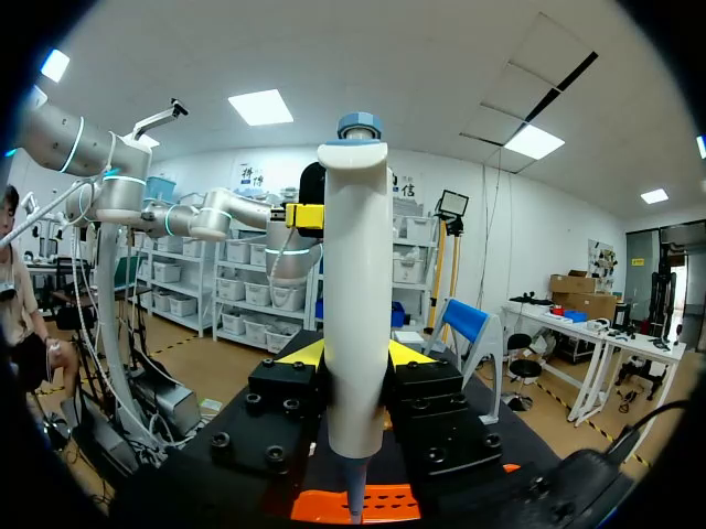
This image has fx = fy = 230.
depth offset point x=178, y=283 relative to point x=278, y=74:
110cm.
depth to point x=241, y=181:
286cm.
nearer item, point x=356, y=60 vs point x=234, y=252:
Point x=356, y=60.
